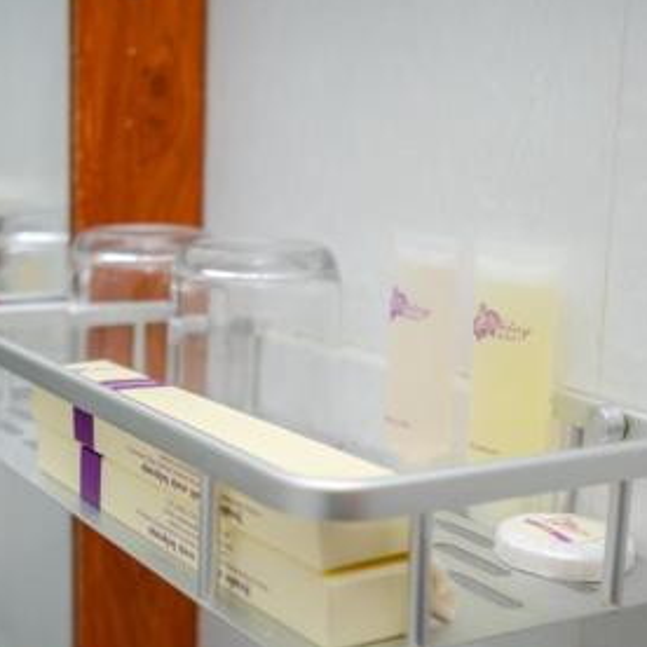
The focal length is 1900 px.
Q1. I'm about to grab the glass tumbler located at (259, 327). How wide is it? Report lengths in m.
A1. 0.071 m

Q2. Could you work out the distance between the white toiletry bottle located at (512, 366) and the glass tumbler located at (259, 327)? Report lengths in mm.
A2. 167 mm

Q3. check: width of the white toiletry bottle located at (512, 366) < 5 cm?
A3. yes

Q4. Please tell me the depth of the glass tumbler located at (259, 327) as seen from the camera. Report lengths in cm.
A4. 76.9 cm

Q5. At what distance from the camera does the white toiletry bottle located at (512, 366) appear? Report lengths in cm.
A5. 62.2 cm

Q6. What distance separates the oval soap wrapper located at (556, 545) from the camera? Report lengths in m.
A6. 0.590 m

